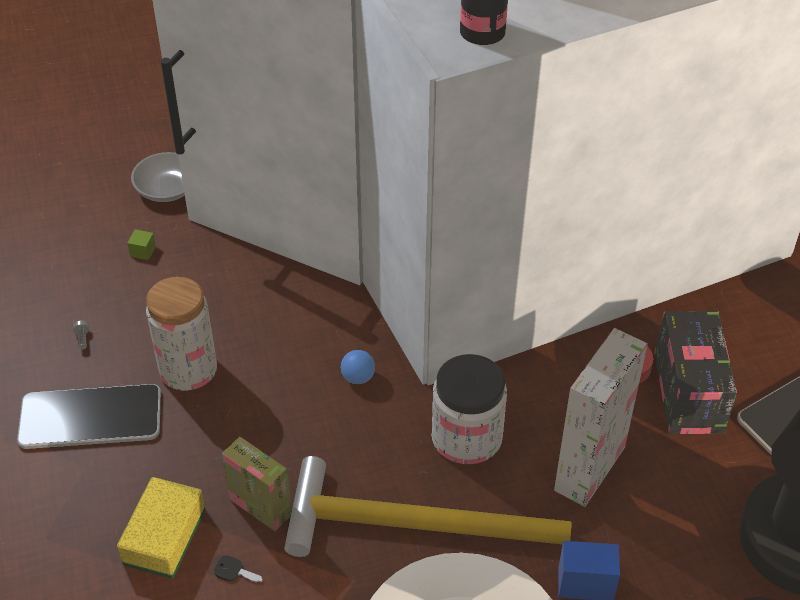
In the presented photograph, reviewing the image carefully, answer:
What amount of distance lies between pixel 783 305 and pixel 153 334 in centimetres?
76.2

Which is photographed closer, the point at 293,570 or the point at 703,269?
the point at 293,570

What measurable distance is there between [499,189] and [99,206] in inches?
24.85

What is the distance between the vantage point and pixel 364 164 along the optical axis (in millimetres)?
1490

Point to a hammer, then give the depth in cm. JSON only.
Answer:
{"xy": [403, 516], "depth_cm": 140.3}

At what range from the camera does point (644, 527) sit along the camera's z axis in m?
1.421

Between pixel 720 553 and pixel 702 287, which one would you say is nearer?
pixel 720 553

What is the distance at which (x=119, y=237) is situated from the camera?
1.708 meters

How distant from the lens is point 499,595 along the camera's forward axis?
1358 millimetres

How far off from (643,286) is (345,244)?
0.362 meters

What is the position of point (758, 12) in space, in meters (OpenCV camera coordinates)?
(0.359, -0.288, 1.332)

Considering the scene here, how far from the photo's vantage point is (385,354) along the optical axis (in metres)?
1.579

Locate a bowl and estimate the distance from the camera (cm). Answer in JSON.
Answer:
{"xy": [159, 177], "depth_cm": 177.6}

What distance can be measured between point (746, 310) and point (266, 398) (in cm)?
59.4

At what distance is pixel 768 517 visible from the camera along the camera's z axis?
1389 mm

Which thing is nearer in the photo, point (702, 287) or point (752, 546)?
point (752, 546)

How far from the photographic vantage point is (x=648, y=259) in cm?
155.7

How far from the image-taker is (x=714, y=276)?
164.4 cm

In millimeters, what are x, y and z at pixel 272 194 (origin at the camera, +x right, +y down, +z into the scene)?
(-154, -128, 1606)
